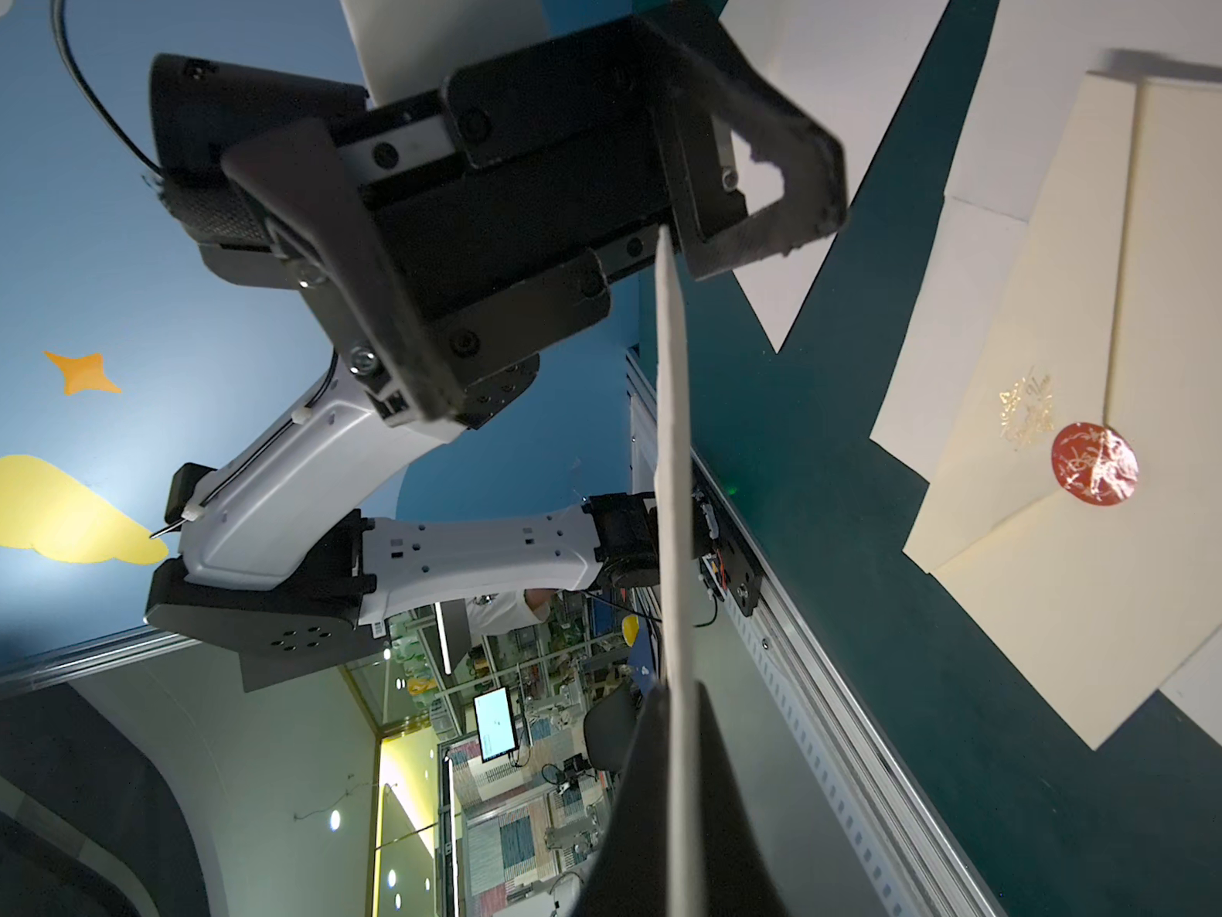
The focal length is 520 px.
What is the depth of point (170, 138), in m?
0.169
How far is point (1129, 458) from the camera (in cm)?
18.5
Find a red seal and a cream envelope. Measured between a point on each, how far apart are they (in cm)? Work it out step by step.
Red seal: at (1095, 467), depth ≈ 19.6 cm
Cream envelope: at (1203, 315), depth ≈ 15.8 cm
Offset in the image plane ≈ 4.6 cm
Depth offset = 19.6 - 15.8 = 3.8 cm
Distance = sqrt(offset in the image plane^2 + depth offset^2) = sqrt(4.6^2 + 3.8^2) = 6.0 cm
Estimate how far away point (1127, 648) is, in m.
0.198
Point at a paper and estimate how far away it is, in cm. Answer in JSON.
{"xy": [838, 48], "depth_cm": 27.8}
